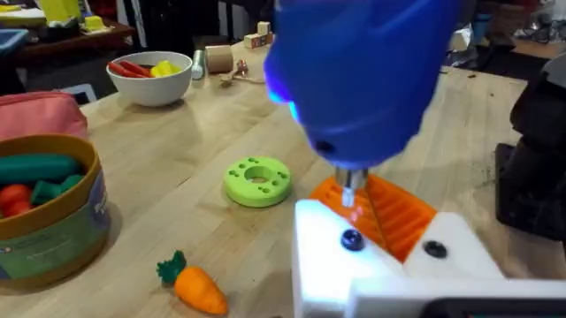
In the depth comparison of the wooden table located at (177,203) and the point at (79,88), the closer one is the wooden table located at (177,203).
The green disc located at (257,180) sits 43.9 cm from the camera.
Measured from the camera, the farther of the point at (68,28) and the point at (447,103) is the point at (68,28).
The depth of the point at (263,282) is 31.9 cm.
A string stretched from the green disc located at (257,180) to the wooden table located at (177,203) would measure 10.8 cm.
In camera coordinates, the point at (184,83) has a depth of 59.4 cm.
